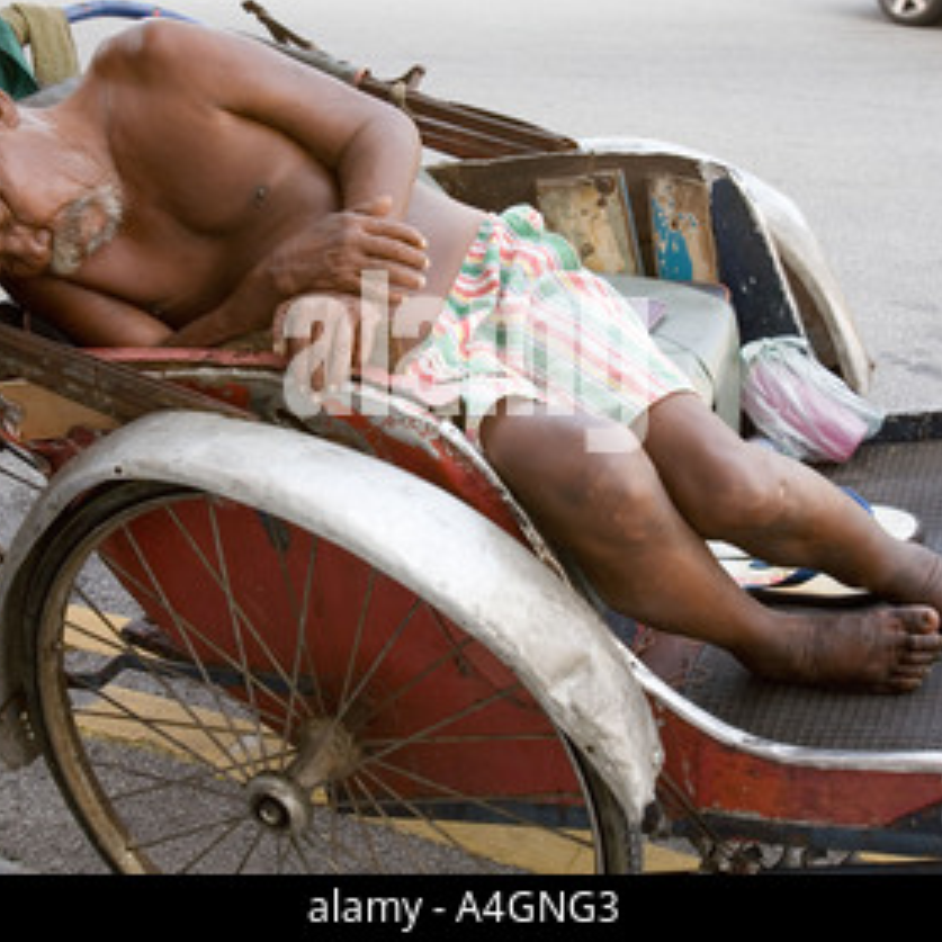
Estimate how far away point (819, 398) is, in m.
2.777
